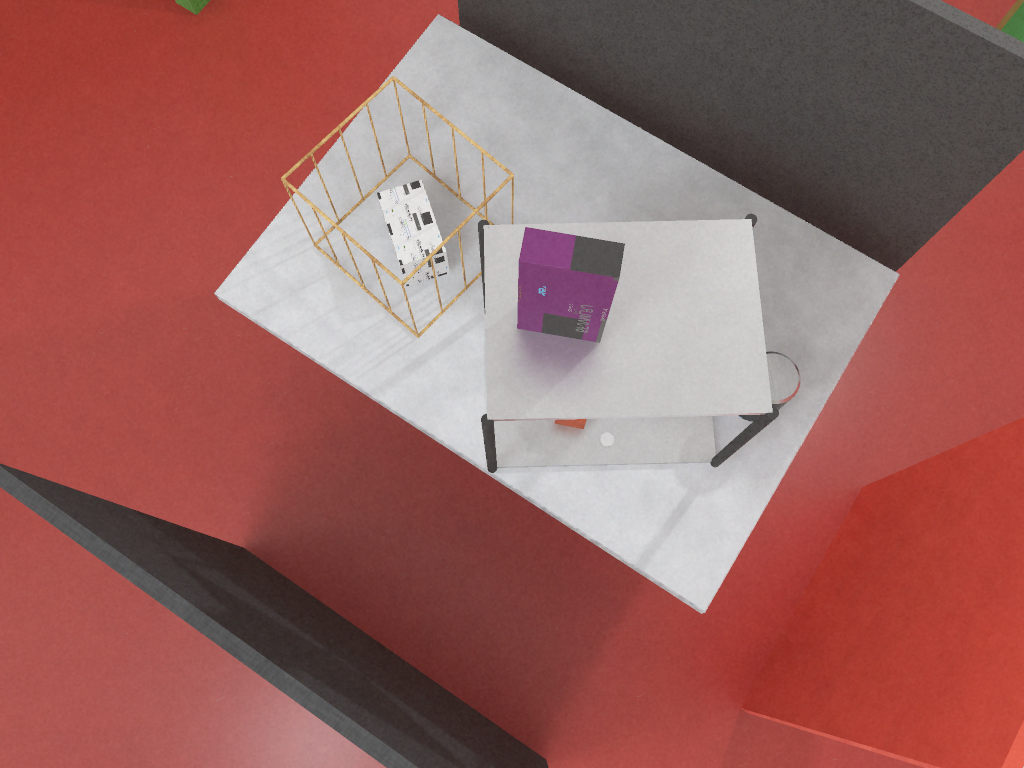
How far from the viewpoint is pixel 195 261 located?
2382 mm

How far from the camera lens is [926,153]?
1.213 metres

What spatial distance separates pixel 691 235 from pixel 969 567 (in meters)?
0.742

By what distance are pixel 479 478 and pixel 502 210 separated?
97.9 cm

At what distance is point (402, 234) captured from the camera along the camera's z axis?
128.7 cm

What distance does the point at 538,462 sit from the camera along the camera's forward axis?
1268 millimetres

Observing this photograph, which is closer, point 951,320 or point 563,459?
point 563,459

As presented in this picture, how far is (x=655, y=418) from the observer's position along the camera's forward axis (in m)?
1.286

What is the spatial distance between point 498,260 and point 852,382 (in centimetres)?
153.9

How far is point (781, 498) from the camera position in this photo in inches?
86.97

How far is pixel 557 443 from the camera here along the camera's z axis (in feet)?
4.186

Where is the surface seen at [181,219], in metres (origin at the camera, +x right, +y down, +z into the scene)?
(-0.898, -0.447, 2.416)

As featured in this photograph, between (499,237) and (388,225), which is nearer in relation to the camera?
(499,237)

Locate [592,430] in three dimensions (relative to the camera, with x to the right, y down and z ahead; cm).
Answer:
(11.6, 6.7, 128.1)

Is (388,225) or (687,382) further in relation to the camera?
(388,225)

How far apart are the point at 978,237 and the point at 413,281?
178.4cm

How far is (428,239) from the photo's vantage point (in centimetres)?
128.5

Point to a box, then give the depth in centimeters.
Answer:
[413, 231], 128.9 centimeters
